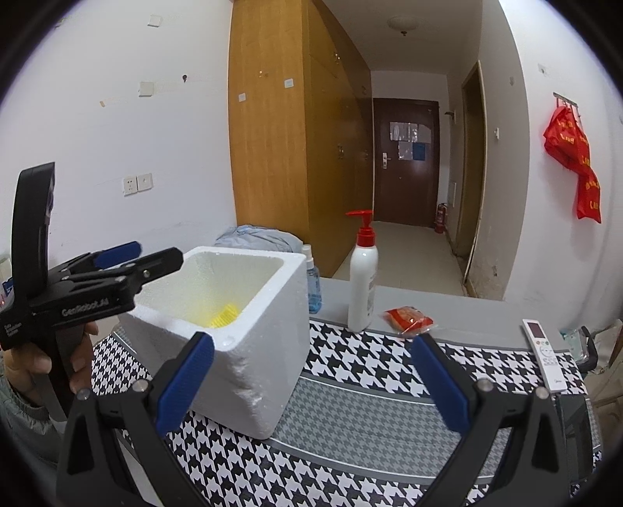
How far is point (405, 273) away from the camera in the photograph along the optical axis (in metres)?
2.15

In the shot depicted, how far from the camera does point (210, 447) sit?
0.661 feet

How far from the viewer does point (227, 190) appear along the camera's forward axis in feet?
5.11

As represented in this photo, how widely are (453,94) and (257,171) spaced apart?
288.1 cm

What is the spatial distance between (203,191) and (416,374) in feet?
4.86

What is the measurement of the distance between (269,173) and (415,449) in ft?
5.08

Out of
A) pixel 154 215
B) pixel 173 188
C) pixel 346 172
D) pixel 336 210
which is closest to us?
pixel 154 215

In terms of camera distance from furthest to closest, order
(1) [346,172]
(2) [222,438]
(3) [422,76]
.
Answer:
(3) [422,76] > (1) [346,172] > (2) [222,438]

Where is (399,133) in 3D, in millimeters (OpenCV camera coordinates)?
(1344, -2016, 3077)

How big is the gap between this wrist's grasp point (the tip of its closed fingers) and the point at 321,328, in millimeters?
289

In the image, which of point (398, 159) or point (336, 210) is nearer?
point (336, 210)

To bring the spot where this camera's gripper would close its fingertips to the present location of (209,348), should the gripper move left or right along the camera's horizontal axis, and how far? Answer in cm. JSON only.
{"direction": "left", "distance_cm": 5.0}

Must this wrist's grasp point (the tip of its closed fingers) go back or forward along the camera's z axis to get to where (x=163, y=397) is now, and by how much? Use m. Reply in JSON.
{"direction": "back", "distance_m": 0.069}

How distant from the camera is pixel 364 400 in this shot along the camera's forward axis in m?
0.27

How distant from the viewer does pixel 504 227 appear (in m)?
1.11

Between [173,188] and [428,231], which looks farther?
[428,231]

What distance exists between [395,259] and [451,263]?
2.134ft

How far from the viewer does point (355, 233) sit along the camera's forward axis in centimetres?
277.6

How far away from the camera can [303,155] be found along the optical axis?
4.333 feet

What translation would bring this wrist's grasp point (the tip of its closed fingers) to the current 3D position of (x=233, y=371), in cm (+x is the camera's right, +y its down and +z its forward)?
(-5.9, 4.2, 3.0)

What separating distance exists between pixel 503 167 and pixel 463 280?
44.06 inches

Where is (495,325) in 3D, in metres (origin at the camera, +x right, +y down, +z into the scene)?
(0.362, 0.117, 0.359)

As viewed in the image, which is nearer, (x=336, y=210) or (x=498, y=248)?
(x=498, y=248)

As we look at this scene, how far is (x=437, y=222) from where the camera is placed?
10.517 feet

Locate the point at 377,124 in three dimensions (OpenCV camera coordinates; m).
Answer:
(1.019, -2.191, 3.143)

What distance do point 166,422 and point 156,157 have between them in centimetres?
135.8

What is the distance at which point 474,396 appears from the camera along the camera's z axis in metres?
0.06
